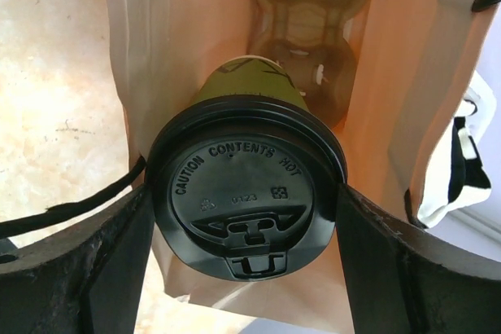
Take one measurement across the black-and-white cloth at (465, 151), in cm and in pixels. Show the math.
Actual size ≈ 20.6 cm
Edge pixels: (452, 209), (482, 78)
Apparent size = √((482 - 452)² + (209 - 78)²) = 134 px
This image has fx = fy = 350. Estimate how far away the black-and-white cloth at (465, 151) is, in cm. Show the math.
Depth = focal length × actual size / apparent size = 350 × 20.6 / 134 = 53.8 cm
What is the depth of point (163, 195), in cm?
14.0
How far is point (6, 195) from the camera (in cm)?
30.0
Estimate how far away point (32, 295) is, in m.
0.060
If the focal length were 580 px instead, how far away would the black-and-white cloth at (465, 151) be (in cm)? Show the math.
Depth = focal length × actual size / apparent size = 580 × 20.6 / 134 = 89.2 cm
